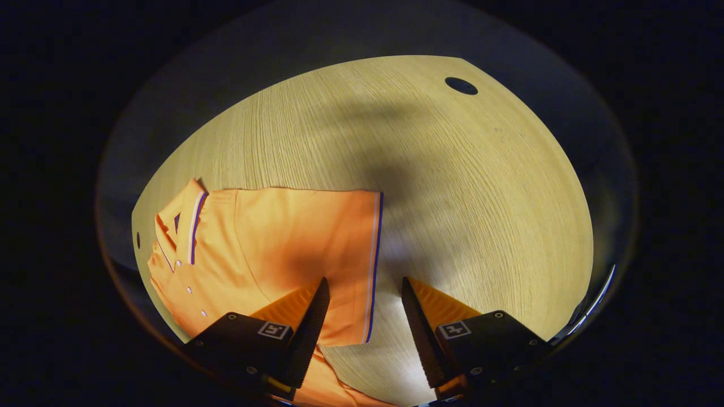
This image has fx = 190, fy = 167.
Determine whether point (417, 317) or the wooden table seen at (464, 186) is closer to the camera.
Point (417, 317)
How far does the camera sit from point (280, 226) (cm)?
Approx. 14.6 cm
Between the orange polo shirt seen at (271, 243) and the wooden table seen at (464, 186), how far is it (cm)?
Approx. 18.0 cm
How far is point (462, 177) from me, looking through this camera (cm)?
Approx. 14.8 cm
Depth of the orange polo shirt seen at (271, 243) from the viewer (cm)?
Approx. 14.2 cm
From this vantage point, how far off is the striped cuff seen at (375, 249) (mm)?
Approx. 140 mm
